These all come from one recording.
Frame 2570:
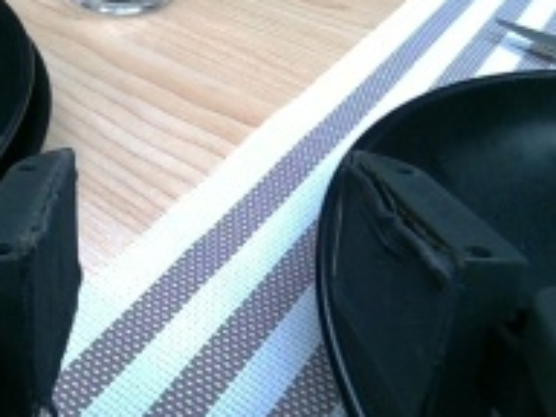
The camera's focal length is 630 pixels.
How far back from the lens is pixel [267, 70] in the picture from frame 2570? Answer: About 26.2 centimeters.
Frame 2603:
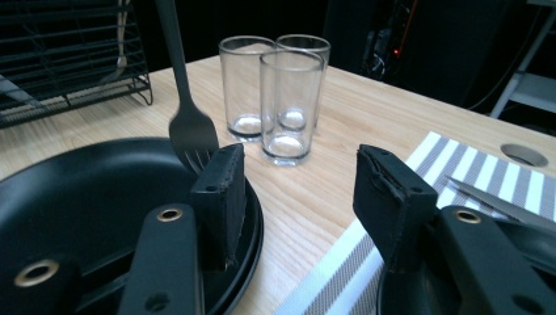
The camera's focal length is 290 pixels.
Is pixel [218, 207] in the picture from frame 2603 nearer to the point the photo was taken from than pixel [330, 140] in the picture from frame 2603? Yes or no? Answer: Yes.
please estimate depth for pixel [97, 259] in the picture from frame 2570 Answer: About 17.6 centimeters.
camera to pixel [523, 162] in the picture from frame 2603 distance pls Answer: About 34.4 centimeters.
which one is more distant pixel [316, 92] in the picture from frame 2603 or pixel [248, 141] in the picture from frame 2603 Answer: Pixel [248, 141] in the picture from frame 2603.
